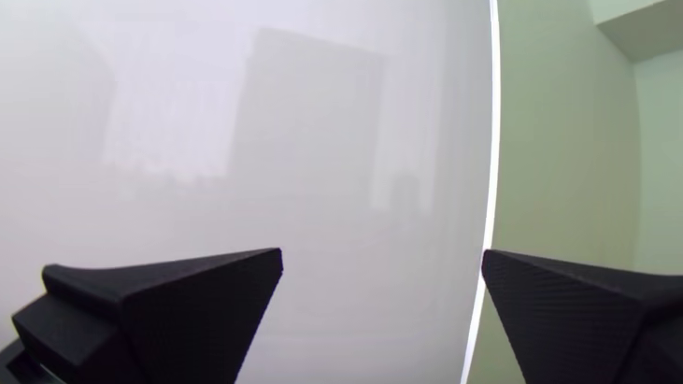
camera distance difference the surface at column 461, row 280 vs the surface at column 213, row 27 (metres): 0.15
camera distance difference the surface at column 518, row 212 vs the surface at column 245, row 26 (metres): 0.17
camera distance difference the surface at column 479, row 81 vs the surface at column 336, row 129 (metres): 0.10
